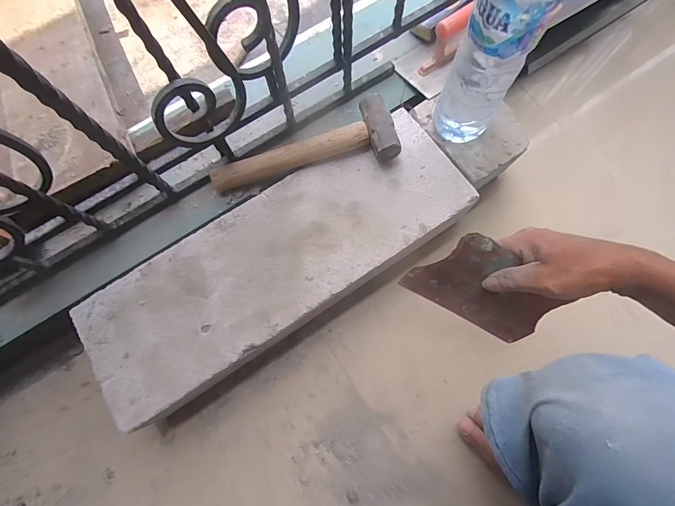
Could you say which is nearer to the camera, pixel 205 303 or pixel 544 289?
pixel 544 289

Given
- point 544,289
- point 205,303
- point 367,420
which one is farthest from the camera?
point 367,420

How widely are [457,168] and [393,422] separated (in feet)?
1.331

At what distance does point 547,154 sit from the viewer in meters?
0.588

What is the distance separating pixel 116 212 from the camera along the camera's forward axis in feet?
1.662

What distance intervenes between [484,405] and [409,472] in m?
0.258

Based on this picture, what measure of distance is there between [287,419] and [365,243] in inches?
11.85

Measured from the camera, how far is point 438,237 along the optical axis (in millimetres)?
577

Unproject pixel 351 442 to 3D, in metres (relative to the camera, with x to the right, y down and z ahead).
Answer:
(0.021, 0.291, 0.491)

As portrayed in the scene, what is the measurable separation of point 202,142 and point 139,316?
0.252 metres

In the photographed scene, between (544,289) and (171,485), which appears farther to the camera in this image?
(171,485)

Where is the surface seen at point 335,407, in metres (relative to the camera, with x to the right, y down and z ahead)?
(-0.004, 0.244, 0.504)

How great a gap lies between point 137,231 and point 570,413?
563 millimetres

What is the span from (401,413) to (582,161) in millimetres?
555

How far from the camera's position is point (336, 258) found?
1.517ft

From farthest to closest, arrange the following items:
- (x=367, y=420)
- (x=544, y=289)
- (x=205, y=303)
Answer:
(x=367, y=420), (x=205, y=303), (x=544, y=289)

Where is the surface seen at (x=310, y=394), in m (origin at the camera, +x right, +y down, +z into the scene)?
(-0.043, 0.224, 0.508)

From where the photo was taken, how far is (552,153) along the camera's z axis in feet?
1.928

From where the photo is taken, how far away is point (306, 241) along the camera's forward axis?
0.471m

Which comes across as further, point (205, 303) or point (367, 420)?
point (367, 420)

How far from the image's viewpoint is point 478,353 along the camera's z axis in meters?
0.508

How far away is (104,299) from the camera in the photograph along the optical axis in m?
0.456

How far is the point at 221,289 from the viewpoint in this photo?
45.8cm
